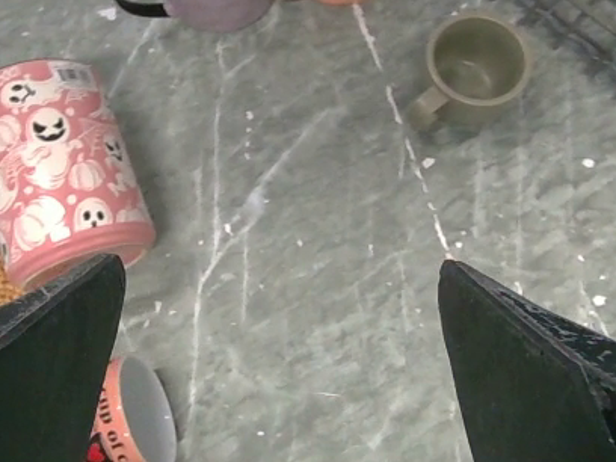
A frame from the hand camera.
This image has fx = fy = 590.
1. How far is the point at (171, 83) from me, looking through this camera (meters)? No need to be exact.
Depth: 0.42 m.
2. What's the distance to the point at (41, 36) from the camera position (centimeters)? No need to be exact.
Approximately 42 cm.
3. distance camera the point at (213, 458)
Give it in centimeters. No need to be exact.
36 cm, roughly.
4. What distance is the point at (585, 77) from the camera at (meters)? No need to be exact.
Depth: 0.43 m.
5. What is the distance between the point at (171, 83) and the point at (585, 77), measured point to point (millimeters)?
That's roughly 300 mm.
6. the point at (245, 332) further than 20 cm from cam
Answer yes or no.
yes
